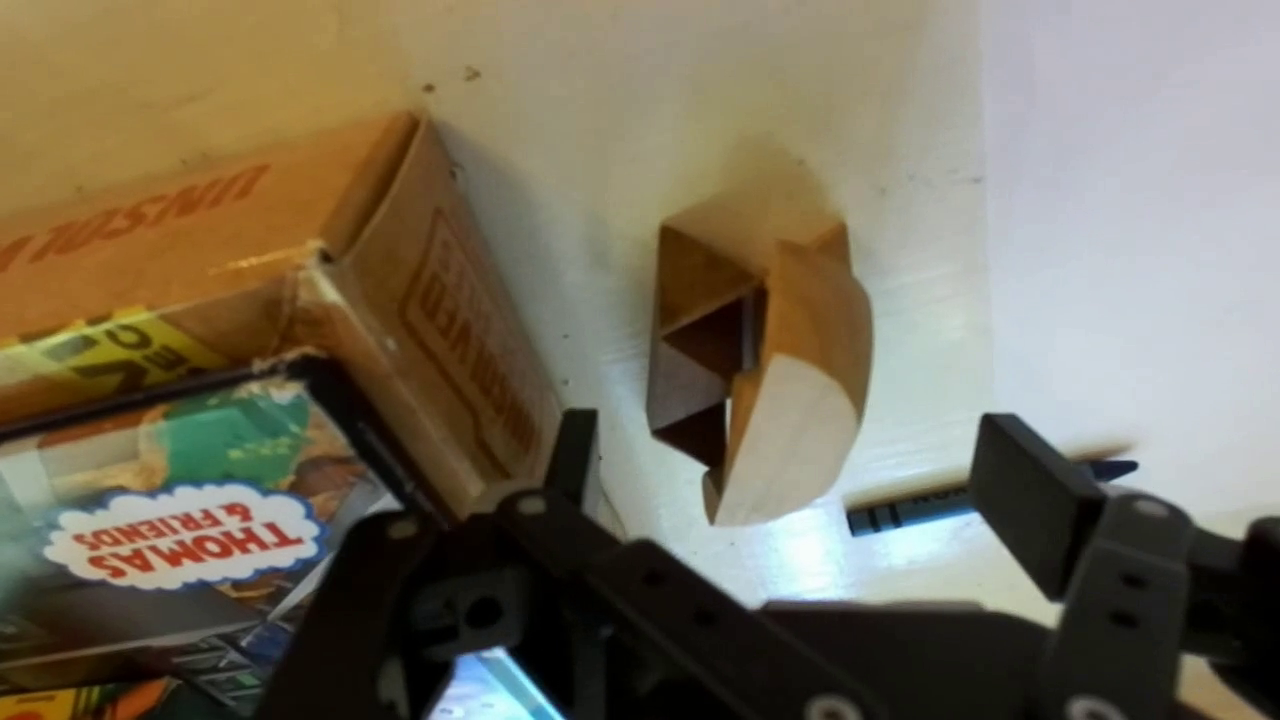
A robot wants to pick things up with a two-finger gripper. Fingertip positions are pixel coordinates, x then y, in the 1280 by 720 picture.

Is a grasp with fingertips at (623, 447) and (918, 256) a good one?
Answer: Yes

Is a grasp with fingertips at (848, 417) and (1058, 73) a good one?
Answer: No

